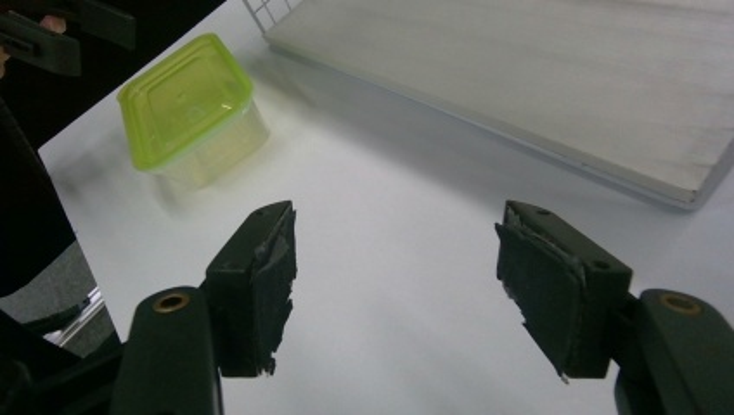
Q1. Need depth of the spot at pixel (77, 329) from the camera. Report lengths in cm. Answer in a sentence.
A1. The camera depth at the spot at pixel (77, 329) is 118.0 centimeters.

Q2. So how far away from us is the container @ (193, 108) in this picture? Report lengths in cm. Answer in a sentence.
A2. Looking through the camera, the container @ (193, 108) is about 30.6 centimeters away.

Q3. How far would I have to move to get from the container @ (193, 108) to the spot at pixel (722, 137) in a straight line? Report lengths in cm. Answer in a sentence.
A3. A straight line from the container @ (193, 108) to the spot at pixel (722, 137) would be 34.3 centimeters long.

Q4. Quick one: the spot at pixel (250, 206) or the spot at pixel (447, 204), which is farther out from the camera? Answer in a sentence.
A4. Ranking the spot at pixel (447, 204) and the spot at pixel (250, 206) by depth, the farther comes out as the spot at pixel (250, 206).

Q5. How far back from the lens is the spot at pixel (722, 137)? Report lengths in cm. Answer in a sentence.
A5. Looking through the camera, the spot at pixel (722, 137) is about 18.4 centimeters away.

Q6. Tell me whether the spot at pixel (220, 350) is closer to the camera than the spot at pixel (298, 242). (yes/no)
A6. yes

